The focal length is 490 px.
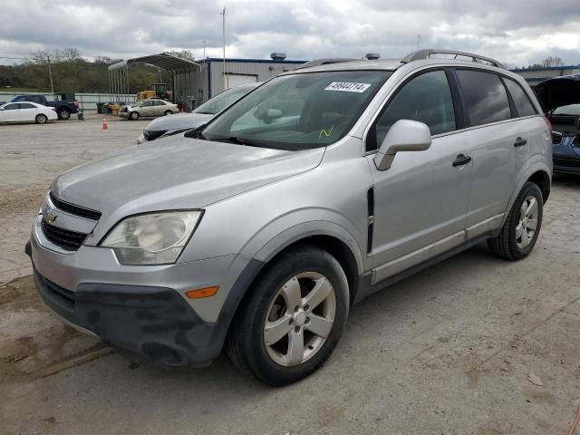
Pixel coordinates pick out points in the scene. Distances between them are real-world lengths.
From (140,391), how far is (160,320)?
2.41 feet

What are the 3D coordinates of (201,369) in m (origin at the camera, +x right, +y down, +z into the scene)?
(-0.51, 0.88, 2.87)

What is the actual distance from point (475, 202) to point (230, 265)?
227 cm

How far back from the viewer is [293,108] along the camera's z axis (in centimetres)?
348

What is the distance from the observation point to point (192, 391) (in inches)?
105

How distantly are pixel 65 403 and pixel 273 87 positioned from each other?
2.65m

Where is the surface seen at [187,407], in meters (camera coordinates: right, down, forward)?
(-0.53, 0.98, 2.53)

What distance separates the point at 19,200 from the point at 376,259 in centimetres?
578

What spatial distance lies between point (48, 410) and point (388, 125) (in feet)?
8.15

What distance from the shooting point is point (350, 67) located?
140 inches

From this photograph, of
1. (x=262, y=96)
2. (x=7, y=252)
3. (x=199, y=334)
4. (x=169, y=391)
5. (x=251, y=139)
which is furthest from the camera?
(x=7, y=252)

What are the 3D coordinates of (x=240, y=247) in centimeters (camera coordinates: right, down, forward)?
(-23, 14, 224)

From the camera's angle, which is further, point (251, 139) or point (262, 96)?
point (262, 96)

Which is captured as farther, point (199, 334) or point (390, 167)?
point (390, 167)

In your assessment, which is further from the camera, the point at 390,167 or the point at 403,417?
the point at 390,167

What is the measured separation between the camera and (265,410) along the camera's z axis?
2484 mm

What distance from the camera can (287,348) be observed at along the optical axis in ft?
8.55

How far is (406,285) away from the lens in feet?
13.2

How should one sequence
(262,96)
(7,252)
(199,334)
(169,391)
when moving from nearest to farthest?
(199,334) < (169,391) < (262,96) < (7,252)

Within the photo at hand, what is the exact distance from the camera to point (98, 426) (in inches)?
93.7

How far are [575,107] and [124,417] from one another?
8856mm

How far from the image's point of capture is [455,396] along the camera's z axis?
102 inches

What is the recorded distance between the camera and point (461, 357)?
296 centimetres
